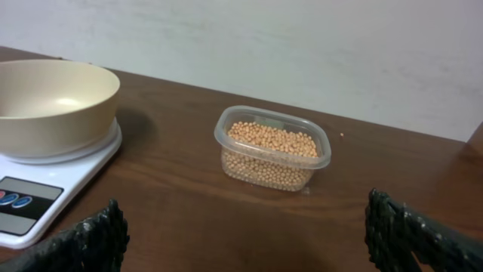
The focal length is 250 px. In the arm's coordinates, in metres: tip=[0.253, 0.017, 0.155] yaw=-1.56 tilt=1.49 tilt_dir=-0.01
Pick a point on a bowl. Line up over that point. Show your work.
Bowl: at (59, 103)
Going straight down, the gripper lands: below the picture
Gap right in the picture ~ -0.252 m
Gap up in the picture ~ 0.267 m
Picture right, in the arm's axes = (cos(yaw), sin(yaw)) = (cos(-1.56), sin(-1.56)) = (0.011, -1.000)
Picture up, in the arm's axes = (-sin(yaw), cos(yaw)) = (1.000, 0.011)
Move = gap right * picture right + gap up * picture up = -0.252 * (0.011, -1.000) + 0.267 * (1.000, 0.011) = (0.264, 0.255) m
New position = tip + move = (0.253, 0.017) + (0.264, 0.255) = (0.517, 0.272) m
Length of the move = sqrt(0.264**2 + 0.255**2) = 0.367 m
Lined up before the move (within 0.02 m)? 0.367 >= 0.02, so no
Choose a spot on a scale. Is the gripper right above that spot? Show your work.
Scale: at (42, 181)
Going straight down, the gripper lands: below the picture
Gap right in the picture ~ -0.196 m
Gap up in the picture ~ 0.140 m
Picture right, in the arm's axes = (cos(yaw), sin(yaw)) = (cos(-1.56), sin(-1.56)) = (0.011, -1.000)
Picture up, in the arm's axes = (-sin(yaw), cos(yaw)) = (1.000, 0.011)
Move = gap right * picture right + gap up * picture up = -0.196 * (0.011, -1.000) + 0.140 * (1.000, 0.011) = (0.138, 0.198) m
New position = tip + move = (0.253, 0.017) + (0.138, 0.198) = (0.391, 0.215) m
Length of the move = sqrt(0.138**2 + 0.198**2) = 0.241 m
Lined up (within 0.02 m)? 0.241 >= 0.02, so no
